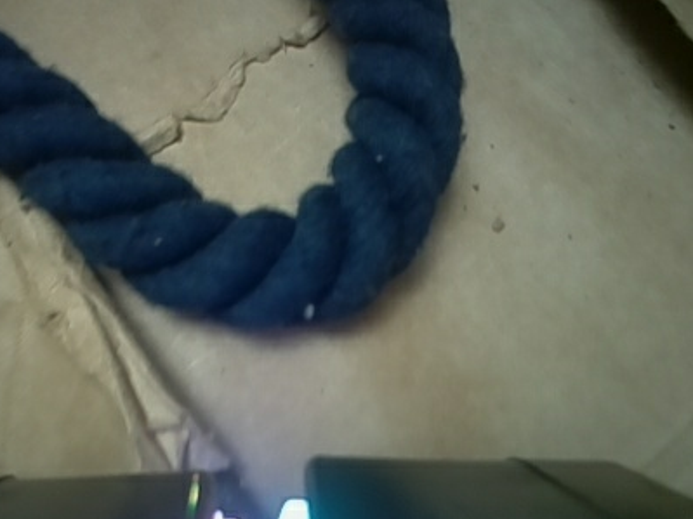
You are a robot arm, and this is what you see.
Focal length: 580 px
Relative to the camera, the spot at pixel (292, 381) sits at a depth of 9.0 centimetres.
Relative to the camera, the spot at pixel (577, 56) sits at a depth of 11.3 centimetres.
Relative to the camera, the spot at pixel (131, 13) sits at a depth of 10.7 centimetres.
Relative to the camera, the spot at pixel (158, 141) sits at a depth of 10.1 centimetres.
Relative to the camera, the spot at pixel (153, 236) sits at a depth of 8.3 centimetres.
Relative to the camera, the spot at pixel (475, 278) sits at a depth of 10.0 centimetres.
